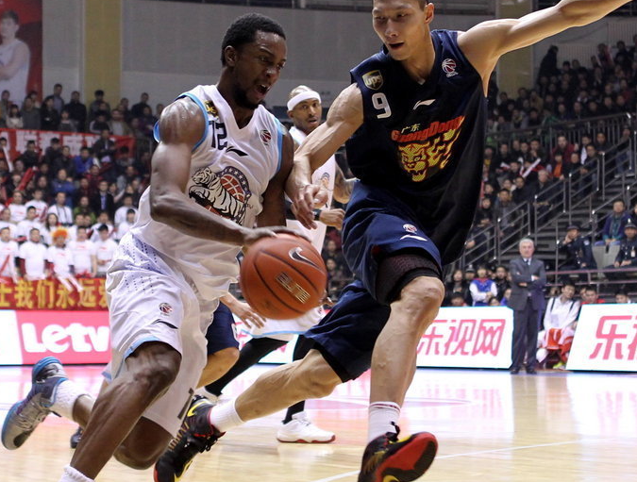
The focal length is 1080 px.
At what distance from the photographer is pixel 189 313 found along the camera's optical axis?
4489 millimetres

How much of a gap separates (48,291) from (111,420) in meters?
16.0

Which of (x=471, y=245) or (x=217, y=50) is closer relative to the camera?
(x=471, y=245)

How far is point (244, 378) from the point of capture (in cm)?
1438

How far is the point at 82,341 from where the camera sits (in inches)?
737

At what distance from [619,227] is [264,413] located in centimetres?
1605

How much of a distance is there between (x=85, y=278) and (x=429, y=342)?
6.40 metres

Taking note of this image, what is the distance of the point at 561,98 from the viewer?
1113 inches

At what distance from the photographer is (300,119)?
748 centimetres

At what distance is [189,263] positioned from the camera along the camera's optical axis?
4.57 meters

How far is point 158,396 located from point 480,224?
19.9 metres

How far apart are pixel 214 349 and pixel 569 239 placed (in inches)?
587

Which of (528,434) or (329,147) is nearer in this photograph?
(329,147)

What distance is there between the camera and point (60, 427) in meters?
8.57

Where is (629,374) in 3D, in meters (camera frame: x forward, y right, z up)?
(15.97, 4.63, -1.99)

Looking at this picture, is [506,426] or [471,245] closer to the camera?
[506,426]

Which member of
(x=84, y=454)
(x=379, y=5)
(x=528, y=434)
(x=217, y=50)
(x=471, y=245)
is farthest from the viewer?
(x=217, y=50)

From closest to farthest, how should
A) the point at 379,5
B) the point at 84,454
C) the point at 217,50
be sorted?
1. the point at 84,454
2. the point at 379,5
3. the point at 217,50

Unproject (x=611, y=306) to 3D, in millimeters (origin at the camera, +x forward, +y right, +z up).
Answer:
(16903, 4598, -1023)

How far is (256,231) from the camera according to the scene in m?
4.05

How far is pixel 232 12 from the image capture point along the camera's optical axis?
30963 mm

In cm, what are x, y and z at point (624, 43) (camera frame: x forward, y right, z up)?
(2953, 837, 540)

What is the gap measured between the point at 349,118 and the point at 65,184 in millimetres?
19573
